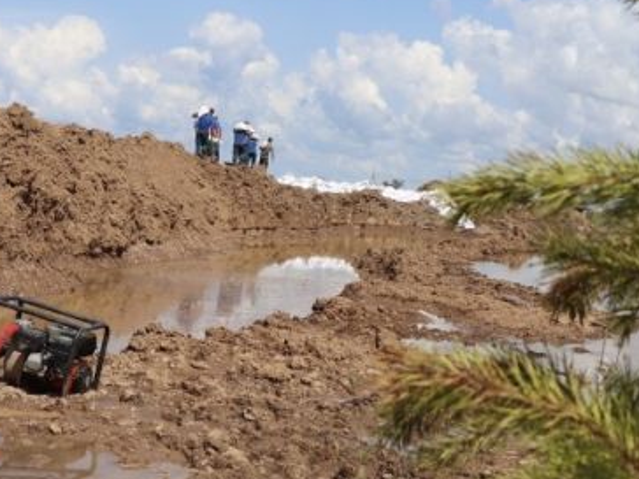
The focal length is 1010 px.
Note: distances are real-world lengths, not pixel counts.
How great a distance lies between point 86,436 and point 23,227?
10793 mm

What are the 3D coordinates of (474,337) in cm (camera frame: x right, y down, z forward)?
(233, 150, 1590)

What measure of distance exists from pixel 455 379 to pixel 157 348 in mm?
9386

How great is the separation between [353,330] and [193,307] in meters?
3.78

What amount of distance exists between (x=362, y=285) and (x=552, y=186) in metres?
16.0

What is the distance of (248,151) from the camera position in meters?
32.8

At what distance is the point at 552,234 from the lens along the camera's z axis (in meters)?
3.44

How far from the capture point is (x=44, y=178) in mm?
20508

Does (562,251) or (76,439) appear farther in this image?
(76,439)

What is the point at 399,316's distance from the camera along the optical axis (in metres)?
16.2

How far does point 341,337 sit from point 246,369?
2.58 meters

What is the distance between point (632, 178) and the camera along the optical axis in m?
3.04

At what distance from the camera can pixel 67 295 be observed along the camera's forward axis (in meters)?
17.3

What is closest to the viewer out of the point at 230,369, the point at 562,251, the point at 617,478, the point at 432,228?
the point at 617,478

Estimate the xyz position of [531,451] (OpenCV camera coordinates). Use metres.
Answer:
(0.63, 0.64, 3.18)

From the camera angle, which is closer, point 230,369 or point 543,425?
point 543,425

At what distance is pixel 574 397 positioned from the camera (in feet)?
9.90

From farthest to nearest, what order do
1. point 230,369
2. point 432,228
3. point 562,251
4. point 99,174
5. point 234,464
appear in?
point 432,228, point 99,174, point 230,369, point 234,464, point 562,251

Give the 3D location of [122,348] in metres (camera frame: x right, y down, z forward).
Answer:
(-2.58, 1.43, 13.07)

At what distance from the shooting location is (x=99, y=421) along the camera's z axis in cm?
929

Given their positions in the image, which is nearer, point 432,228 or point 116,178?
point 116,178

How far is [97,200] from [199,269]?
272 centimetres

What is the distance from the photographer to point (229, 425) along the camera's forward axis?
31.5ft
